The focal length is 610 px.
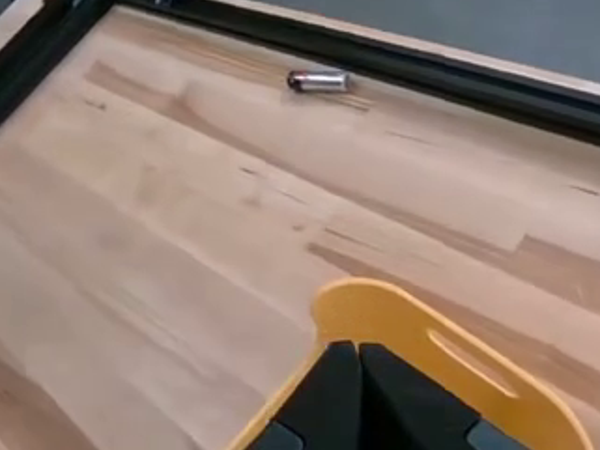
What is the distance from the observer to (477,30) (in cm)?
166.0

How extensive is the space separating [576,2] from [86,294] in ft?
5.116

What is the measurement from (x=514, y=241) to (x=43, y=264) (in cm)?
36.1

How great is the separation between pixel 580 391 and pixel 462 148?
171 millimetres

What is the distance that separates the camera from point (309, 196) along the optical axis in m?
0.422

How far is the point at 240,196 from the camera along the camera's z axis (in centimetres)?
44.7

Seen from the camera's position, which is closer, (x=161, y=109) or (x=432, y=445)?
(x=432, y=445)

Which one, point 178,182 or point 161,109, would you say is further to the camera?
point 161,109

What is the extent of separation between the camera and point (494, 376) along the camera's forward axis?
0.246 meters

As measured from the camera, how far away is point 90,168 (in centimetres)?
53.4

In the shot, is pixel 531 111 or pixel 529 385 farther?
pixel 531 111

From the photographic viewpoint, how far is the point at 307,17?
1.692ft

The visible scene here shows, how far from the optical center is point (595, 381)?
28.8 cm

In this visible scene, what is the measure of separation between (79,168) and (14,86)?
0.541 ft

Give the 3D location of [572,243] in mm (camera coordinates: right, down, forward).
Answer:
(150, 10, 331)

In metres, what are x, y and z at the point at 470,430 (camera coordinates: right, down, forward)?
(0.020, 0.024, 0.070)

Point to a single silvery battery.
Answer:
(314, 81)

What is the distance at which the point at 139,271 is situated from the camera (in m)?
0.446
